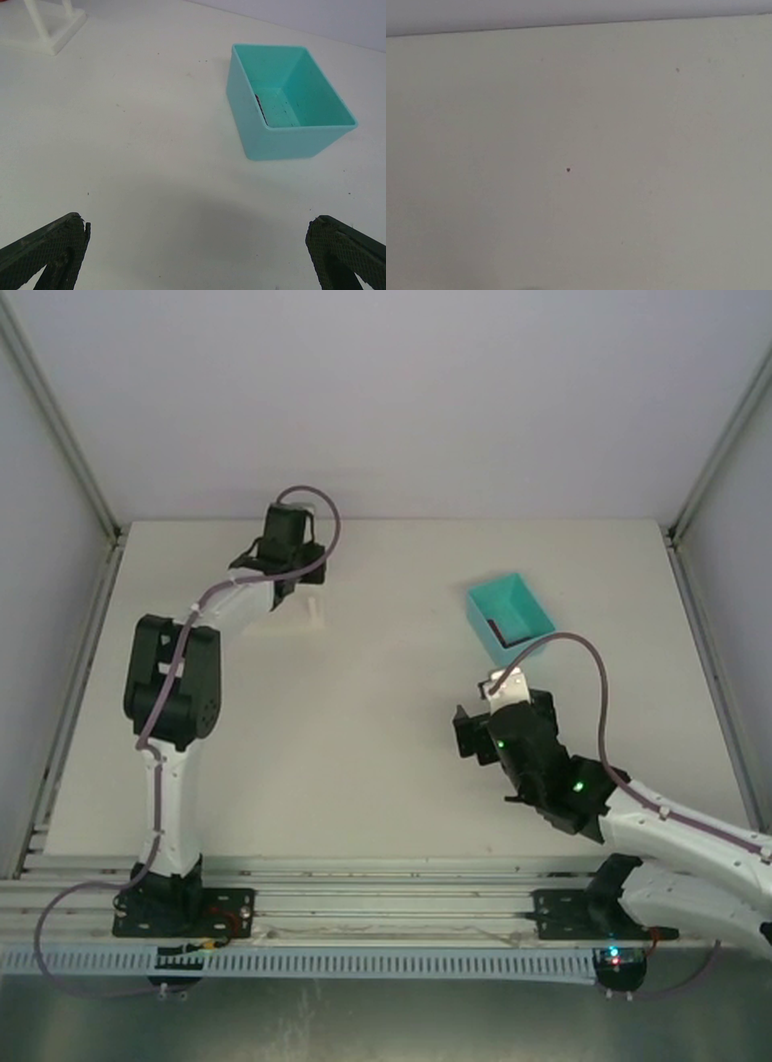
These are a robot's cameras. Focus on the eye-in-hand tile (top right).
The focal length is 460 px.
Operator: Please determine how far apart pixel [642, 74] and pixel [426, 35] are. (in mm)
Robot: Straight line: 117 millimetres.
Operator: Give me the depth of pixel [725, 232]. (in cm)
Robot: Close to 21.4 centimetres.
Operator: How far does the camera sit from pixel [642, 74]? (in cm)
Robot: It's about 25.4 centimetres away.
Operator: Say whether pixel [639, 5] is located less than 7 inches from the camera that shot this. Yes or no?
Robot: no
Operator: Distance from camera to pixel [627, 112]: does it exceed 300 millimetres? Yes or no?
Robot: no
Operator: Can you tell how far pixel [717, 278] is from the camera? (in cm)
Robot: Somewhere near 20.2 centimetres.
